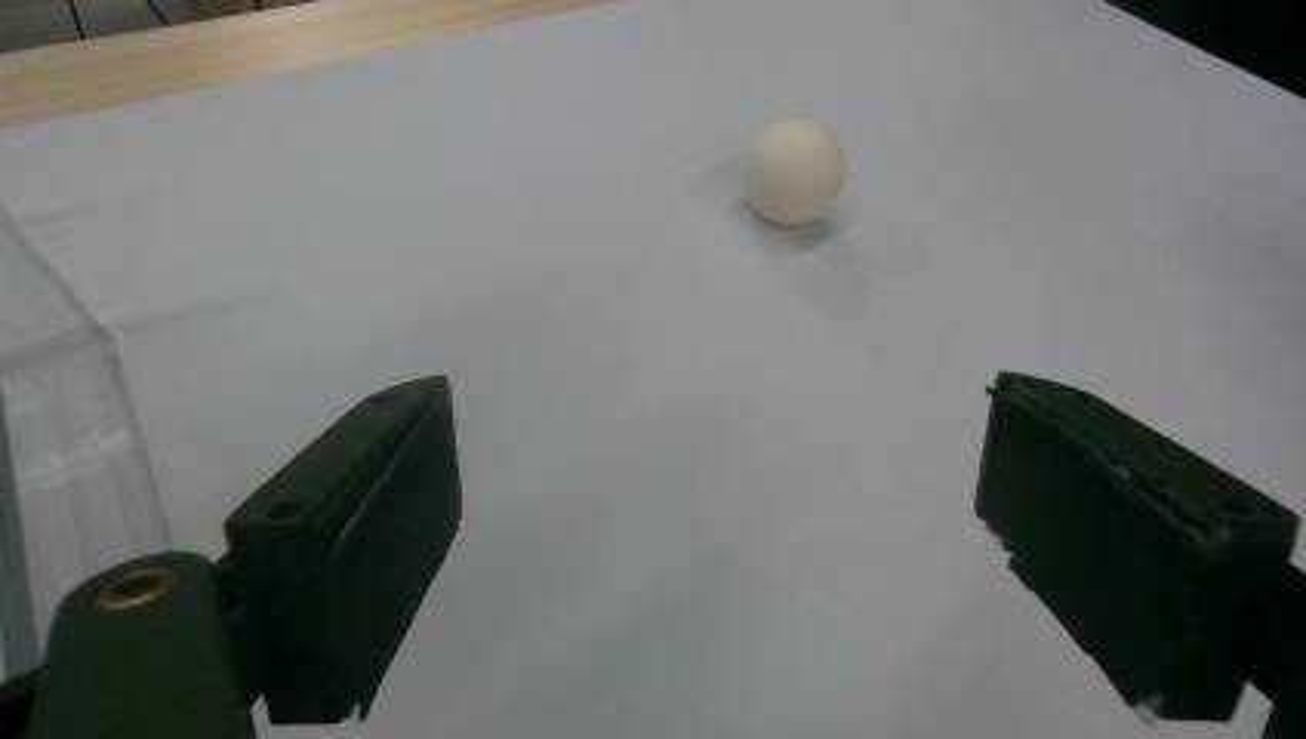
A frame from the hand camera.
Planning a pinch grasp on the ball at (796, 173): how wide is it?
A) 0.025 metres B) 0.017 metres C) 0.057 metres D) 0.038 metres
D)
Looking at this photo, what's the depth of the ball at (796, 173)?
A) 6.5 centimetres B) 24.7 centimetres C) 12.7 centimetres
B)
